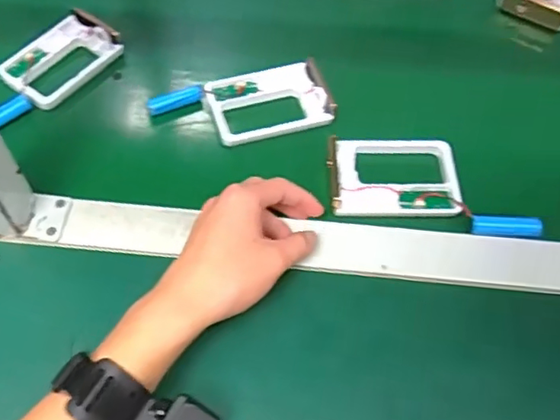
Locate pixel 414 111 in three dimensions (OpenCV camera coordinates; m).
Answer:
(0.294, -0.216, 1.286)

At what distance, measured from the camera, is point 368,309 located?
382 mm

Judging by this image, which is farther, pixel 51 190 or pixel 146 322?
pixel 51 190

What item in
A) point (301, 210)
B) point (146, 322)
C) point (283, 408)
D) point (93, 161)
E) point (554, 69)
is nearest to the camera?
point (146, 322)

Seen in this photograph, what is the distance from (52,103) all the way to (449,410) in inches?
15.64

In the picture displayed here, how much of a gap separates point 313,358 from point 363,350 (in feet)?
0.108

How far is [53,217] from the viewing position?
16.91 inches

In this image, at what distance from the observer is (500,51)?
1207mm

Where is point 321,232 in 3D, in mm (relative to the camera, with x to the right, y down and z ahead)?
(30, 17, 435)

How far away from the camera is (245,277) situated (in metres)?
0.348

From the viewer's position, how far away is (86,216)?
0.434m

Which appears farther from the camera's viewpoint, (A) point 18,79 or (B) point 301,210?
(A) point 18,79

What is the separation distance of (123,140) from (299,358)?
0.244 meters

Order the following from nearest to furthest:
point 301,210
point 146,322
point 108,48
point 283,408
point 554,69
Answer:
point 146,322 < point 283,408 < point 301,210 < point 108,48 < point 554,69

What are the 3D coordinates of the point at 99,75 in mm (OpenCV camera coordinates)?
(-168, -126, 520)

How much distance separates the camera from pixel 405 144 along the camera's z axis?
0.483m

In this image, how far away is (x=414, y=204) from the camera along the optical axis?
450mm

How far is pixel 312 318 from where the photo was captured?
1.239 feet

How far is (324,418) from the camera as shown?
36.3 cm

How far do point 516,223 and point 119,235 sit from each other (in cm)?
29.9

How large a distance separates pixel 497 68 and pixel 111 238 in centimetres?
103.8
